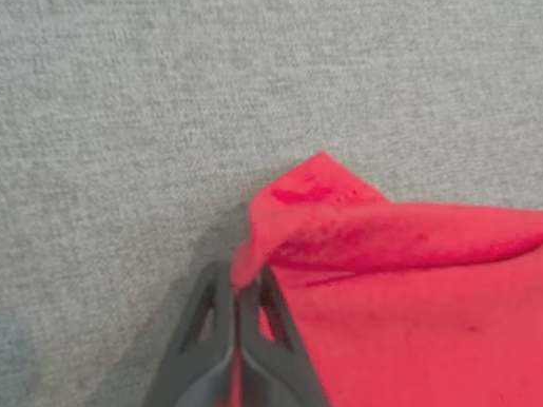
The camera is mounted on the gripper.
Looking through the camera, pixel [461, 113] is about 0.16 m away.
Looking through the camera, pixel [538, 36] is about 0.19 m away.
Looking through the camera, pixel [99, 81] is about 0.11 m away.
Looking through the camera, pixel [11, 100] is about 0.11 m away.
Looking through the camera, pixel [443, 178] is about 0.15 m away.
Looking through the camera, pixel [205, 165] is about 0.12 m away.
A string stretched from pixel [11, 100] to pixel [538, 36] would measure 0.17 m.
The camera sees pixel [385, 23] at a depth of 0.16 m.
